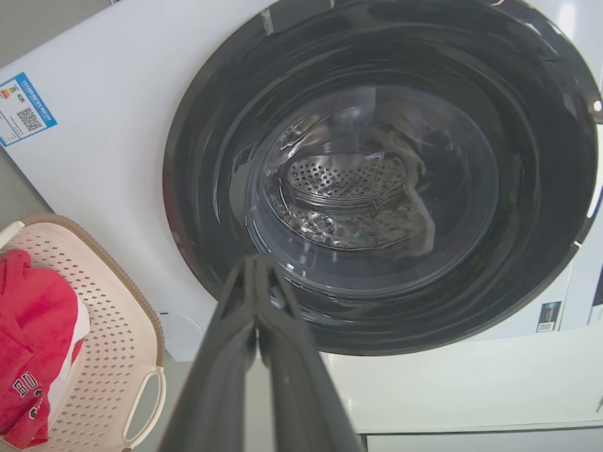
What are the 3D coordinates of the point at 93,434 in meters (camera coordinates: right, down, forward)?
(-0.270, 0.274, 0.416)

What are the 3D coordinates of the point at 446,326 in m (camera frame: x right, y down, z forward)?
(0.196, 0.136, 0.493)

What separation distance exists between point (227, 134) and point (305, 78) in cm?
10.1

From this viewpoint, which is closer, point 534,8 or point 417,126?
point 534,8

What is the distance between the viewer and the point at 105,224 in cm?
47.8

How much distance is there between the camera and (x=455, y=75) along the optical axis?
12.98 inches

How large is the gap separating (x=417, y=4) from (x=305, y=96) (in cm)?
12.6

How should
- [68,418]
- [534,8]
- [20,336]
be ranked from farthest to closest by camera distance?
[68,418]
[20,336]
[534,8]

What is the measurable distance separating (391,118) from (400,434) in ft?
5.905

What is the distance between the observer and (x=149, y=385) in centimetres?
48.4

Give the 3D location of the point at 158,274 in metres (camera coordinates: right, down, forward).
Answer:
(-0.231, 0.079, 0.531)

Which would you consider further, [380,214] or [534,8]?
[380,214]

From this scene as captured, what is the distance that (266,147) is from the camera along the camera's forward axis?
0.400m

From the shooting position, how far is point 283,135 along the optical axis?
394 mm

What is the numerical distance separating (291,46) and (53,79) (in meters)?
0.276

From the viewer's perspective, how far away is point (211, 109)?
0.343 metres

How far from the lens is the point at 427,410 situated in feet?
5.128

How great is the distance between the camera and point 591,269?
487 mm

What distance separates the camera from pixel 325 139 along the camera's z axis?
1.346 feet

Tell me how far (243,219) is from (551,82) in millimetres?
344

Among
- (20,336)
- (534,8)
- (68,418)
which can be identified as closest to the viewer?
(534,8)

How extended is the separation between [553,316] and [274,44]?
55.2 cm

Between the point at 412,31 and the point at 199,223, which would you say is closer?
the point at 412,31
